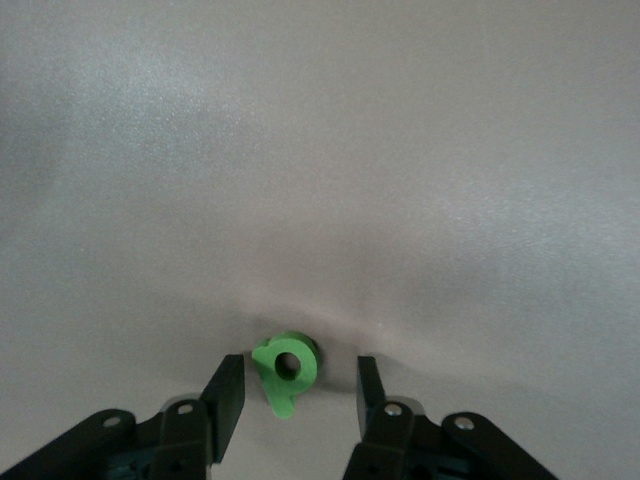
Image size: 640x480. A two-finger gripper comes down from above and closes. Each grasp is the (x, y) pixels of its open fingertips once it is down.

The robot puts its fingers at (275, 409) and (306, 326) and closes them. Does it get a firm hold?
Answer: No

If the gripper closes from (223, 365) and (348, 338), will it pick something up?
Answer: Yes

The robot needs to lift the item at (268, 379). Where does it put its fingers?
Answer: [[246, 380], [335, 357]]

